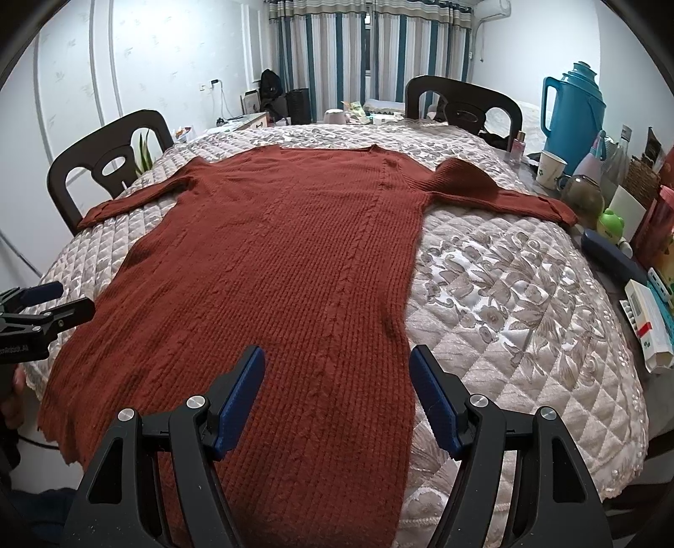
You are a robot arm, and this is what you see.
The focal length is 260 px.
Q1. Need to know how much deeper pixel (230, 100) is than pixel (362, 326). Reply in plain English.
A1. It's 212.1 cm deeper.

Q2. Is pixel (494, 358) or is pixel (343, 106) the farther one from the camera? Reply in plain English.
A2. Pixel (343, 106), I'd say.

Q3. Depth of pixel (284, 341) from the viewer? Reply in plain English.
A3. Somewhere near 16.1 cm.

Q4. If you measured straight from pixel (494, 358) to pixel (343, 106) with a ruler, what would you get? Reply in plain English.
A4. Around 439.0 cm.

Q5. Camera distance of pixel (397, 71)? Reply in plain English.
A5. Looks like 293.9 cm.

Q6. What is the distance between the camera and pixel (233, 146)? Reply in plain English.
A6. About 52.0 cm from the camera.

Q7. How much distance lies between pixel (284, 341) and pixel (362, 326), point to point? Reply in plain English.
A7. It's about 5.2 cm.

